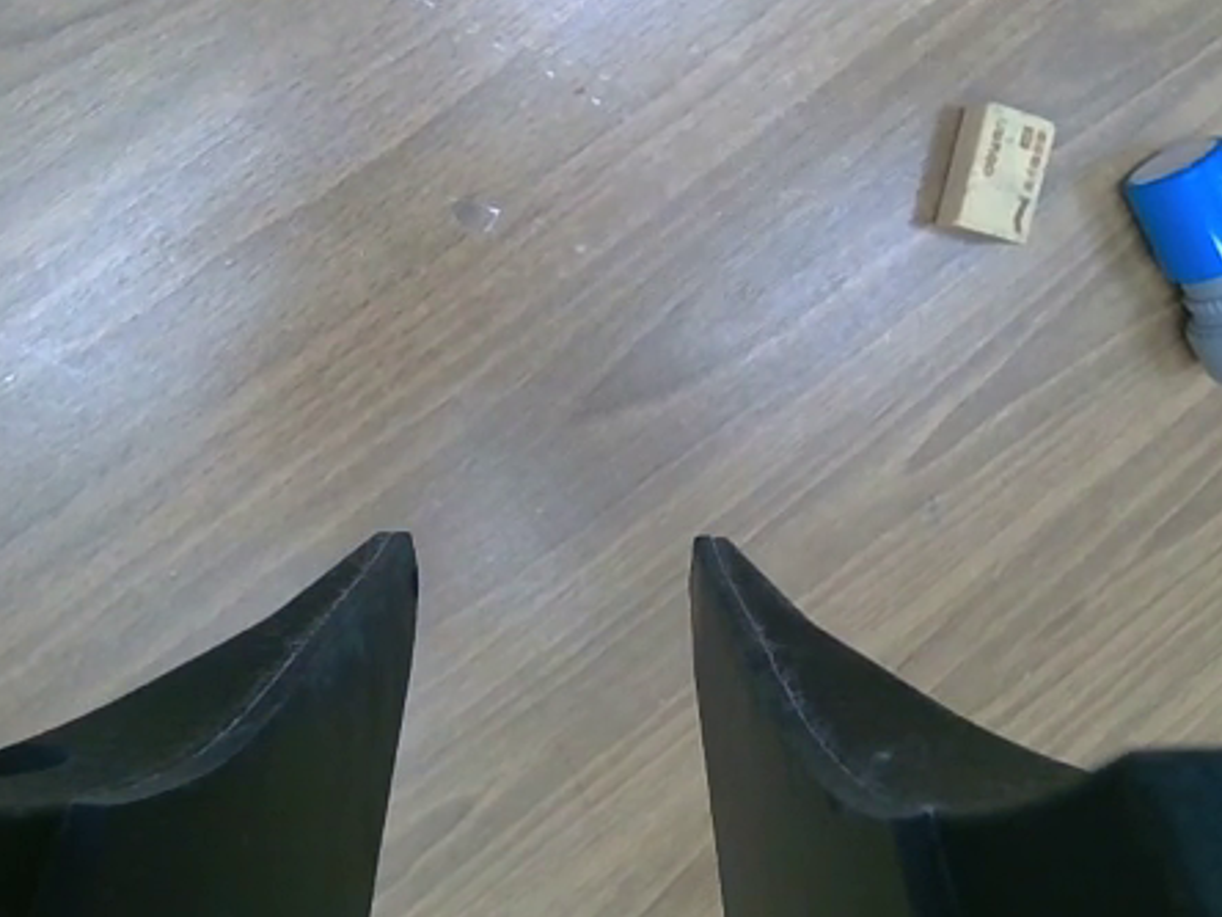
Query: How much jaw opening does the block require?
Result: 2.4 cm.
